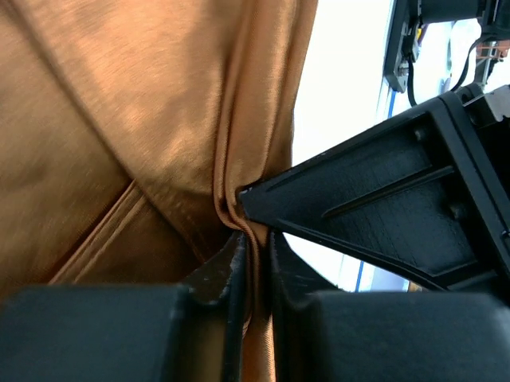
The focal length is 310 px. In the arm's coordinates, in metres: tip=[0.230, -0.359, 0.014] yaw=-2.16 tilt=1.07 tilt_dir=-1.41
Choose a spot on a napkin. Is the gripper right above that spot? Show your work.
Napkin: at (119, 119)
Going straight down, the gripper lands at: (255, 231)
Gap right in the picture ≈ -0.058 m
Gap up in the picture ≈ 0.053 m
Picture right, in the arm's axes = (cos(yaw), sin(yaw)) = (cos(-2.16), sin(-2.16)) = (-0.556, -0.831)
Picture up, in the arm's axes = (-sin(yaw), cos(yaw)) = (0.831, -0.556)
Move = gap right × picture right + gap up × picture up = -0.058 × (-0.556, -0.831) + 0.053 × (0.831, -0.556) = (0.076, 0.019) m
Goal = tip + move = (0.230, -0.359) + (0.076, 0.019) = (0.306, -0.340) m
Length of the move = √(0.076² + 0.019²) = 0.078 m
Lined up (within 0.02 m)? 0.078 ≥ 0.02, so no
